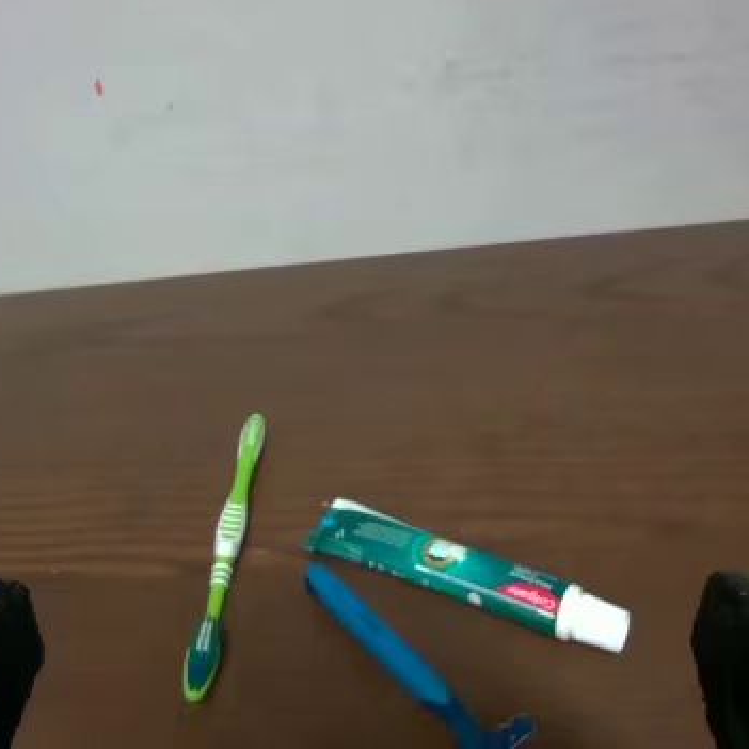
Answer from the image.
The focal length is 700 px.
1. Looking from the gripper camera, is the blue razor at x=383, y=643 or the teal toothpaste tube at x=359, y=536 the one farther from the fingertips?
The teal toothpaste tube.
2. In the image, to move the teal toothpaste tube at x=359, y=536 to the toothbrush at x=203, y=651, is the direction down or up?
Down.
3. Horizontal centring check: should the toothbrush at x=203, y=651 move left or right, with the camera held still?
Right.
